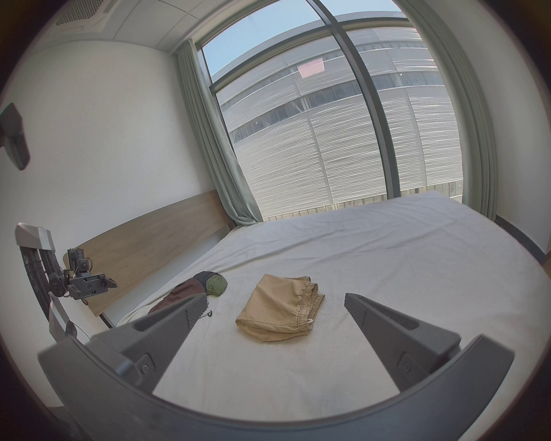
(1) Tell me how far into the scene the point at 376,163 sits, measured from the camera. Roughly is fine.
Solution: ~1.08 meters
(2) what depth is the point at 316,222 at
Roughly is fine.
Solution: ~1.08 meters
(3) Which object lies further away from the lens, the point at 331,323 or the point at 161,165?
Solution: the point at 161,165
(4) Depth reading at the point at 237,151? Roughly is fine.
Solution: ~1.46 meters
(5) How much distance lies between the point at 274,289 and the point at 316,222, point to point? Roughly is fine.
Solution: ~0.68 meters
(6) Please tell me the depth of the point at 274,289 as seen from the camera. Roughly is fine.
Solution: ~0.54 meters
